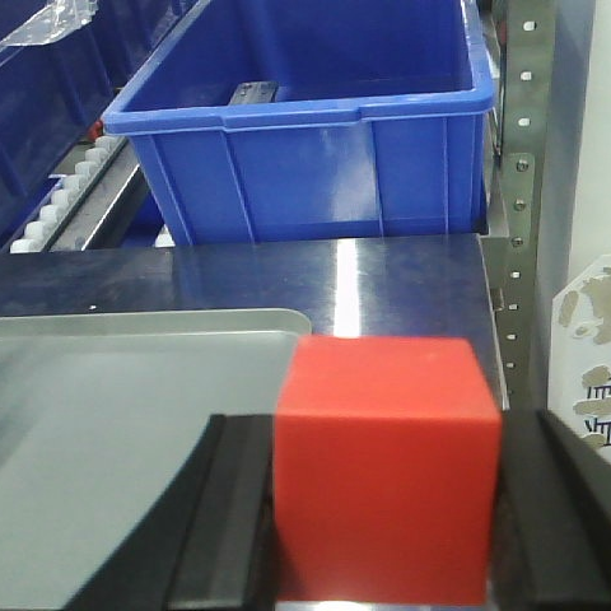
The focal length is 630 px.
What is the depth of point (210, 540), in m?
0.077
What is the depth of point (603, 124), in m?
0.751
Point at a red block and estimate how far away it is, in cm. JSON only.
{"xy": [385, 463], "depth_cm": 8.7}
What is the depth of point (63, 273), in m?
0.608
